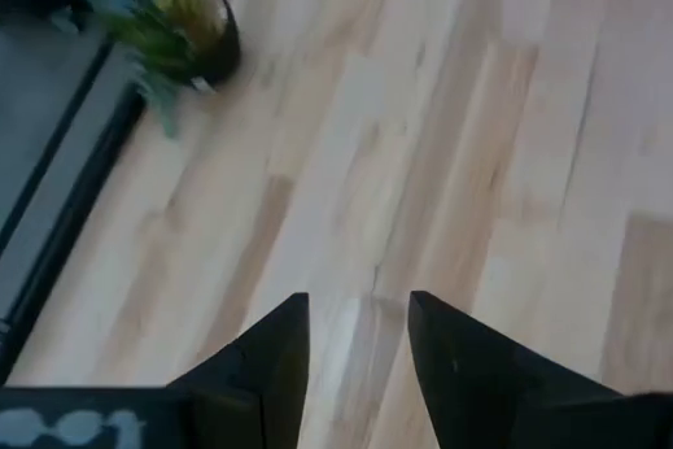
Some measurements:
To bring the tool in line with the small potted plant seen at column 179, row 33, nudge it left.
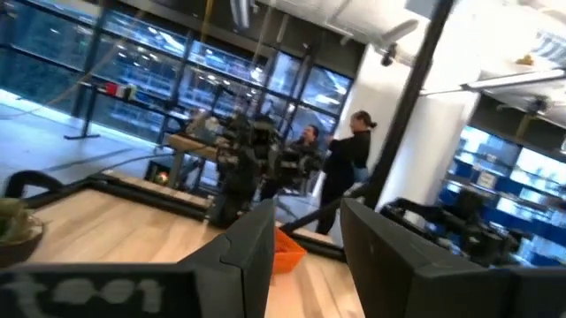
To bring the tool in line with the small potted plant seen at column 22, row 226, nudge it left.
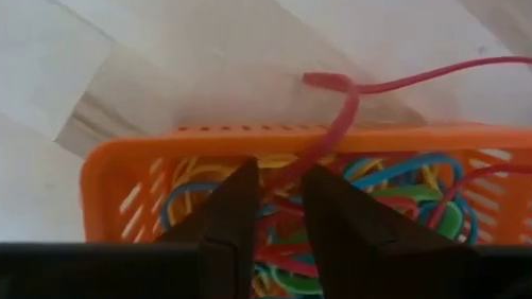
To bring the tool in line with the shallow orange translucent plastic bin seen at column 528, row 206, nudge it right.
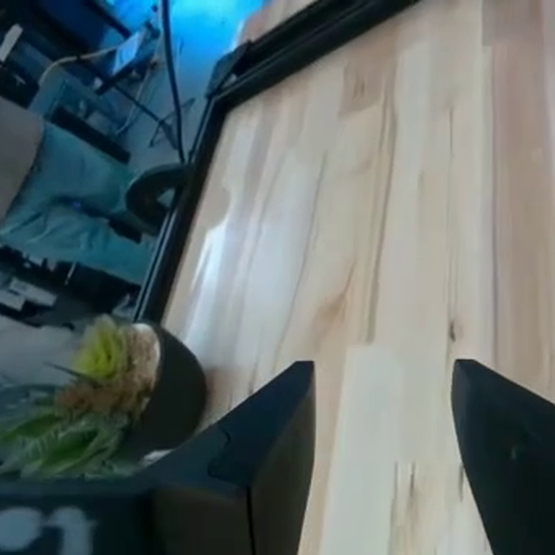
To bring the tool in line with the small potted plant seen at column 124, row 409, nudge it left.
